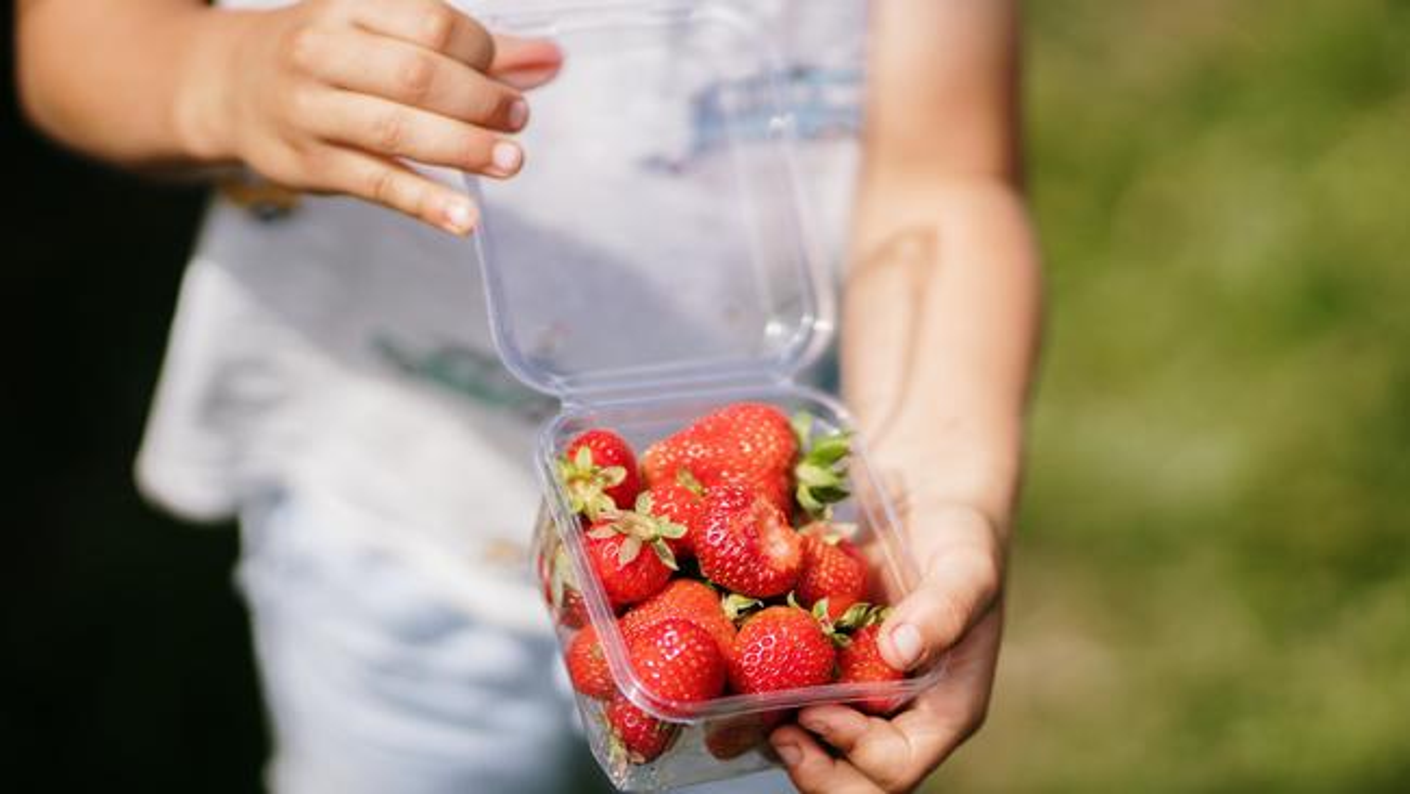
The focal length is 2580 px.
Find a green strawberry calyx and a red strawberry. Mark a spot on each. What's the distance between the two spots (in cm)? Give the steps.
Green strawberry calyx: at (641, 532), depth ≈ 65.6 cm
Red strawberry: at (732, 452), depth ≈ 68.3 cm
Gap across the image ≈ 3.1 cm
Depth gap = 68.3 − 65.6 = 2.7 cm
Straight-line distance = √(gap across the image² + depth gap²) = √(3.1² + 2.7²) = 4.1 cm
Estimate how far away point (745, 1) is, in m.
0.786
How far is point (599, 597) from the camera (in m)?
0.646
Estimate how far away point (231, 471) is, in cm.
82.6
